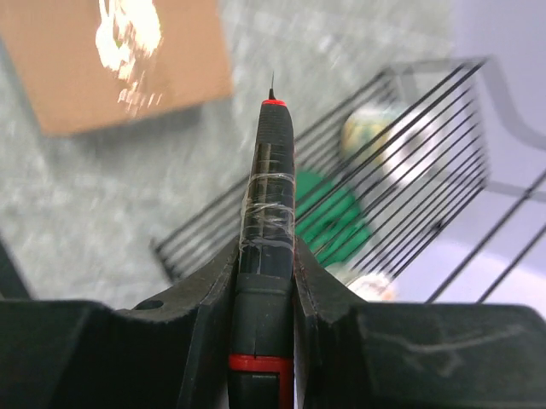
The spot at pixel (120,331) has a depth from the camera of 42mm.
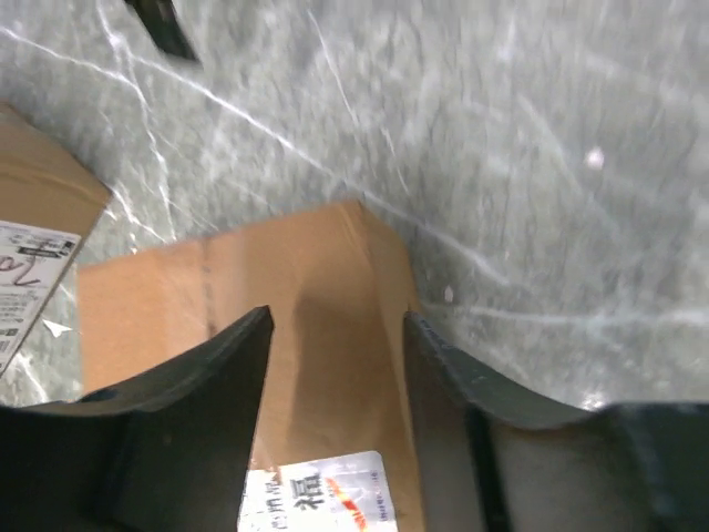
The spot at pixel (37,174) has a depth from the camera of 275mm.
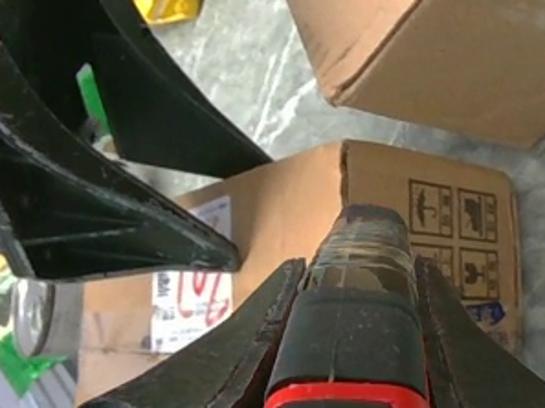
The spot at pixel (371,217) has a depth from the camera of 153mm.
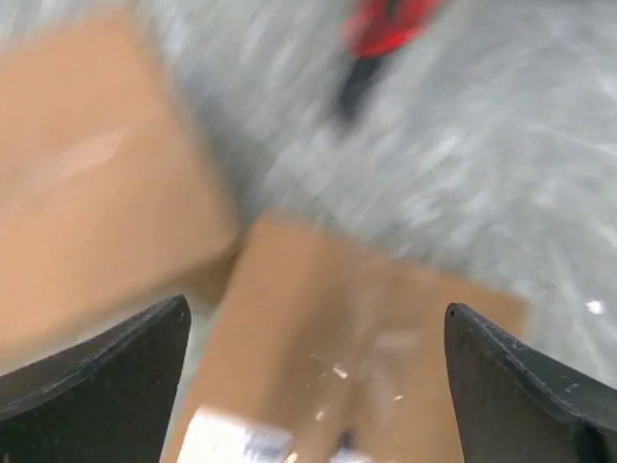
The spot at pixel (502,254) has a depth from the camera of 365mm.
